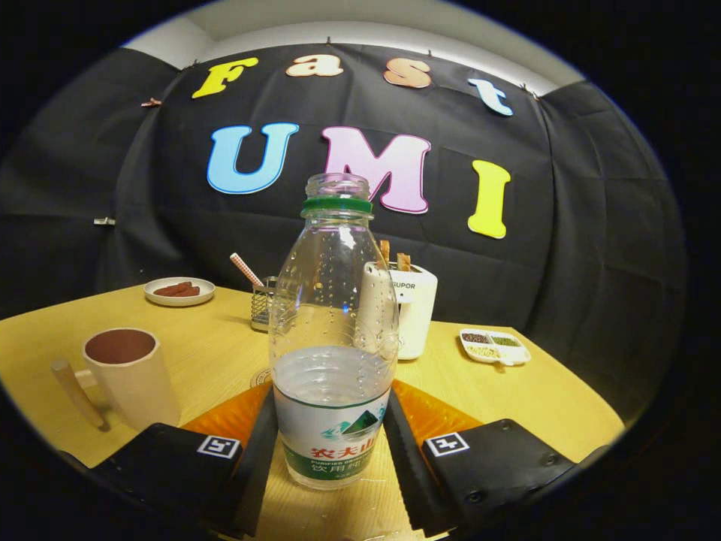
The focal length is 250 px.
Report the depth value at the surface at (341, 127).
Approximately 66.0 centimetres
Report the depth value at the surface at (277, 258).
Approximately 71.1 centimetres
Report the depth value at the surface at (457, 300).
Approximately 71.9 centimetres
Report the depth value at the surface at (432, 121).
Approximately 65.9 centimetres
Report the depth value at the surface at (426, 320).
Approximately 36.8 centimetres
